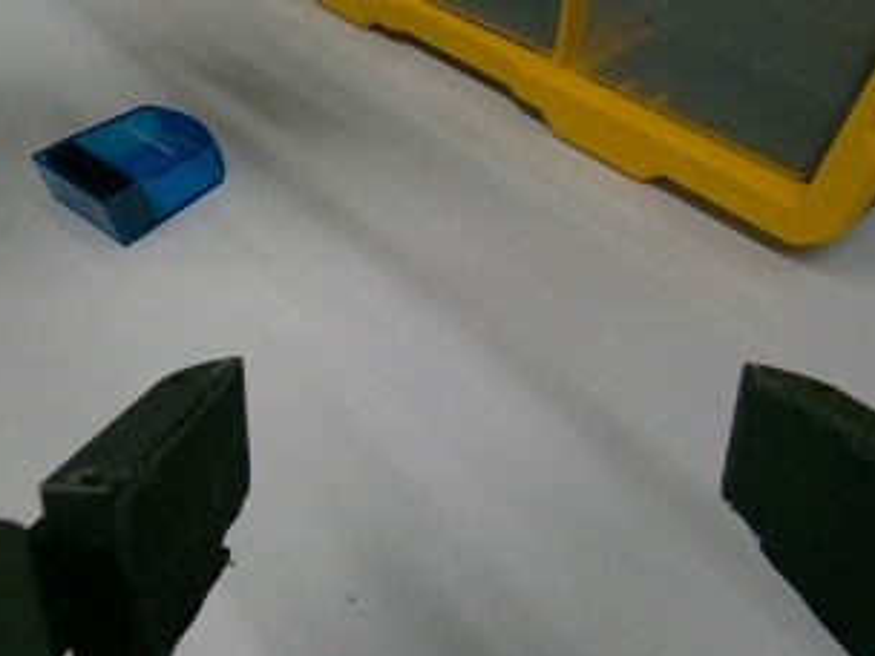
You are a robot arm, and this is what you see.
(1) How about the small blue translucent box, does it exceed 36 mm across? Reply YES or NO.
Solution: YES
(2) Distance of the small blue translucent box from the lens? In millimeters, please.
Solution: 251
